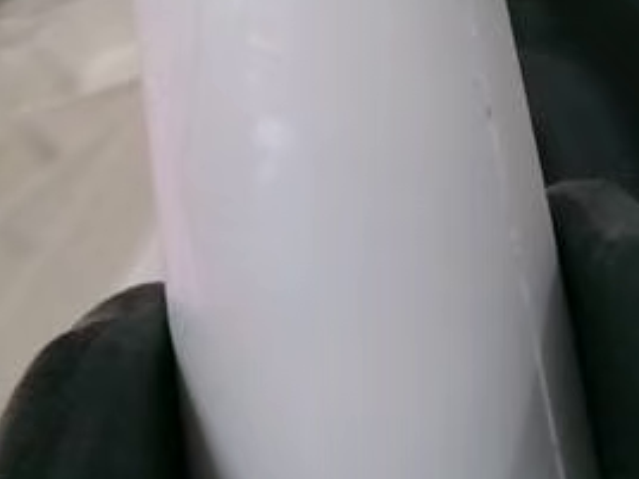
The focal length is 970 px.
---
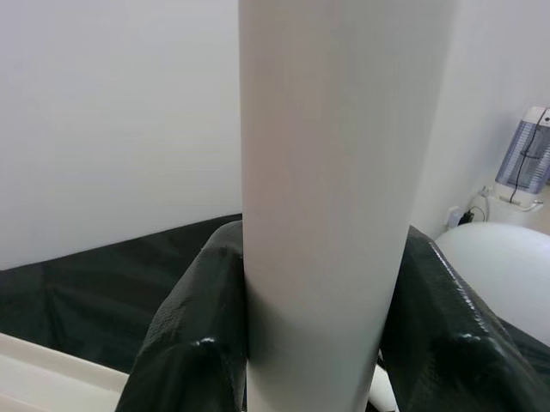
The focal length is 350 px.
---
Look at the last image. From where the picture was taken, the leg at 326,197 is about 56 mm away.
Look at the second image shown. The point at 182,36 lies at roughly 517 mm from the camera.
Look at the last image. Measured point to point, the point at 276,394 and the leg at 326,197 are 48 mm apart.
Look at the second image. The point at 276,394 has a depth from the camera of 76 mm.
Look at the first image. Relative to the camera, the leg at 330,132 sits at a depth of 73 mm.
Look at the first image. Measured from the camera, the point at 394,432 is 69 mm away.
